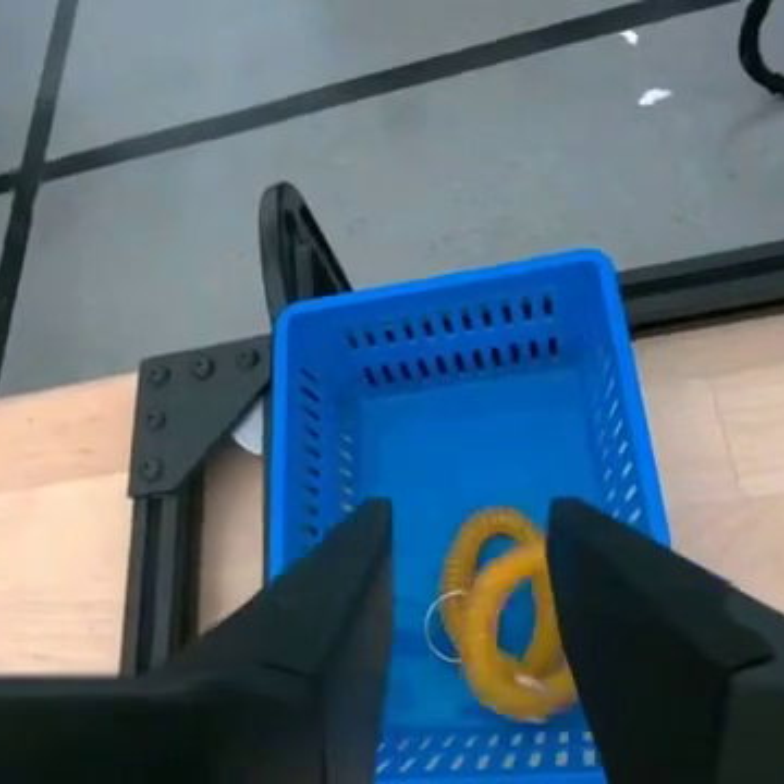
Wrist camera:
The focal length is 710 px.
gripper close to the orange-yellow keychain at (499,621): should it move right or left to line up?

right

Direction check: does moving the blue basket at (329,414) to the orange-yellow keychain at (499,621) mean going left or right in the image?

right

Ignoring horizontal offset, is the orange-yellow keychain at (499,621) down or up from the blue basket at (329,414) in the frame?

down

